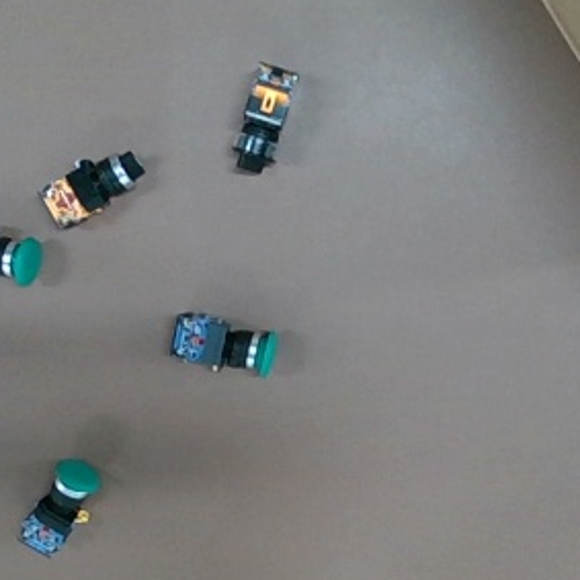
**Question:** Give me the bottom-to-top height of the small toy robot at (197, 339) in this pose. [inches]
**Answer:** As it sits, the small toy robot at (197, 339) is 1.2 inches tall.

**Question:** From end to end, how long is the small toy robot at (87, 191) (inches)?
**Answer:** End to end, the small toy robot at (87, 191) spans about 3.0 inches.

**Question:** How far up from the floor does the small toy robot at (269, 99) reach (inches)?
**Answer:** In this pose, the height of the small toy robot at (269, 99) is 1.4 inches.

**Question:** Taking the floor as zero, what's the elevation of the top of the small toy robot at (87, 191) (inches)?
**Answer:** The top of the small toy robot at (87, 191) is 1.0 inches above the floor.

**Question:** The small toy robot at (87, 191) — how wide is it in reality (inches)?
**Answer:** Edge to edge, the small toy robot at (87, 191) spans 1.5 inches.

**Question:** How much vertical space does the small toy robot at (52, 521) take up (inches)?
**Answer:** The small toy robot at (52, 521) rises 1.3 inches from the floor.

